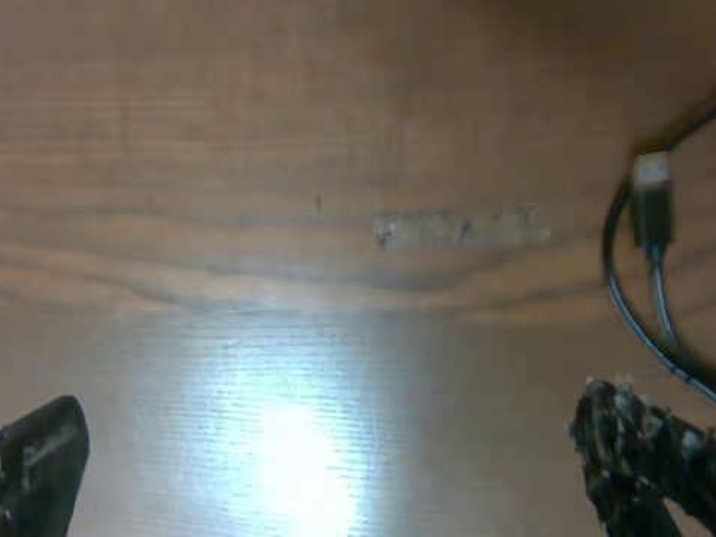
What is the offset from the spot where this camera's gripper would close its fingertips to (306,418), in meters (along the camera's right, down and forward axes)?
(-0.020, 0.046, 0.165)

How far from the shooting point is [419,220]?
0.24 metres

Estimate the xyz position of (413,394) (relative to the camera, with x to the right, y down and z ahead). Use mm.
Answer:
(28, 65, 253)

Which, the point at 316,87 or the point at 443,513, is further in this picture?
the point at 443,513

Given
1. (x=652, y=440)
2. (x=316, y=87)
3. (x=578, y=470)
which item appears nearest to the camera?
(x=652, y=440)

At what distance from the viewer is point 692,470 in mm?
69

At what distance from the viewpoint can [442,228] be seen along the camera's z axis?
23.7cm

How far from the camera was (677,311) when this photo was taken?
23.7cm

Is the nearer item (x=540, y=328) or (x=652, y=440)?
(x=652, y=440)

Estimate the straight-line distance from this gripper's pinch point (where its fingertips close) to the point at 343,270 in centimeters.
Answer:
15.3

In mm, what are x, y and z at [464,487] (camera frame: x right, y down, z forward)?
(56, 115, 260)

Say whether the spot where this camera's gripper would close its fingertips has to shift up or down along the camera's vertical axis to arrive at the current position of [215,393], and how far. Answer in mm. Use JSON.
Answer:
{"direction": "down", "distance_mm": 34}

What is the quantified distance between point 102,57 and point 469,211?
7.77 inches

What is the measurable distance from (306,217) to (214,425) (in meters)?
0.13

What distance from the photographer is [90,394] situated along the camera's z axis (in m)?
0.27

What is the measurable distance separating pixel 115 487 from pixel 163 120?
0.21 m

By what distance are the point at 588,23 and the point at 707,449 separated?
0.20 m

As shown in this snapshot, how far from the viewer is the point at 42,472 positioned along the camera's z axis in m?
0.08

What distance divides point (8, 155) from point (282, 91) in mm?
154

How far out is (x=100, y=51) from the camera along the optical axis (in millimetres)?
231

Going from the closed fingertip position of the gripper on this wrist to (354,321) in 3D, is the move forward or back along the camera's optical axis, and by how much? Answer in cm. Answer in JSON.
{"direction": "forward", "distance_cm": 15.3}

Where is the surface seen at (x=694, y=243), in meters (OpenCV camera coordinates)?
(0.153, -0.011, 0.232)

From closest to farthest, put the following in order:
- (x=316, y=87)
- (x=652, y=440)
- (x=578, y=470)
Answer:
(x=652, y=440) < (x=316, y=87) < (x=578, y=470)

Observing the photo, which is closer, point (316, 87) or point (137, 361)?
point (316, 87)

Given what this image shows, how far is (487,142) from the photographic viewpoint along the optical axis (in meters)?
0.23

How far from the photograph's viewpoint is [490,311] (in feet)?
0.80

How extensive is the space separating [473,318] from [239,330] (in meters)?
0.12
